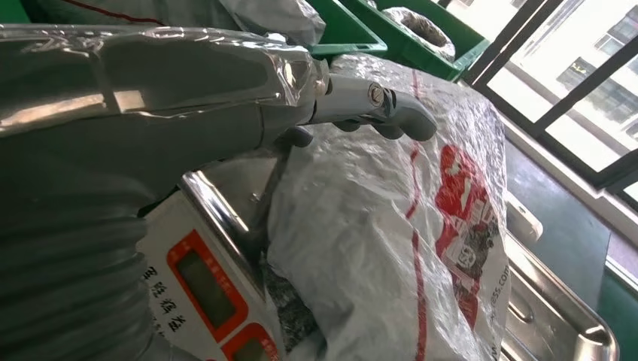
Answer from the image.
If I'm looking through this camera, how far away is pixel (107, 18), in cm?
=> About 31.6 cm
